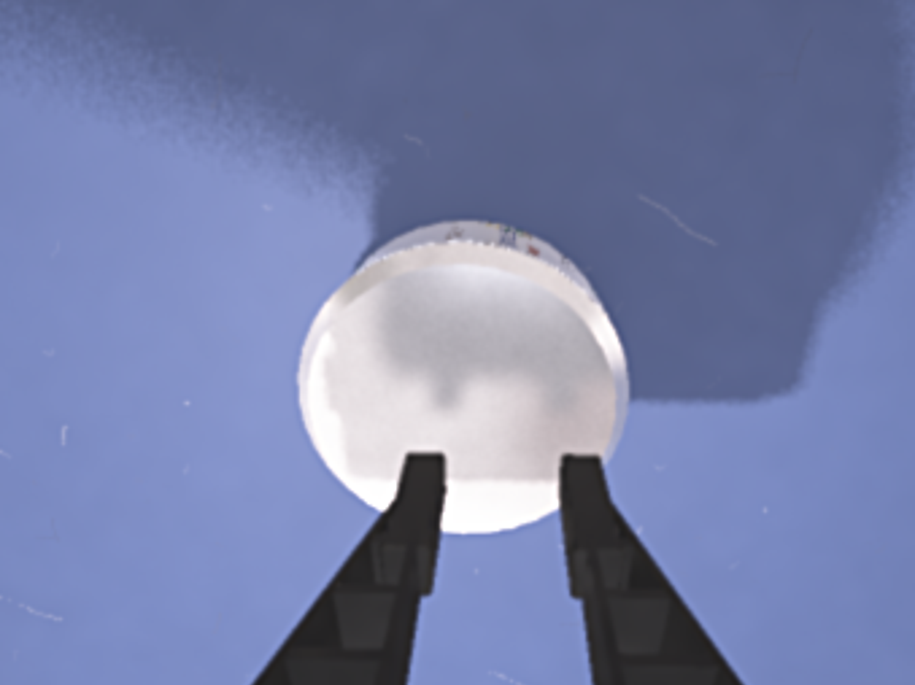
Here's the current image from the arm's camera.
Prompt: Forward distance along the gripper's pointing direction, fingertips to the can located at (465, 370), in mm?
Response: 19 millimetres

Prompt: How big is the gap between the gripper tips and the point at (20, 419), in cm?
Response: 17.2 centimetres

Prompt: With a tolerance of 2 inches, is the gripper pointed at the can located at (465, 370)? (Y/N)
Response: Y

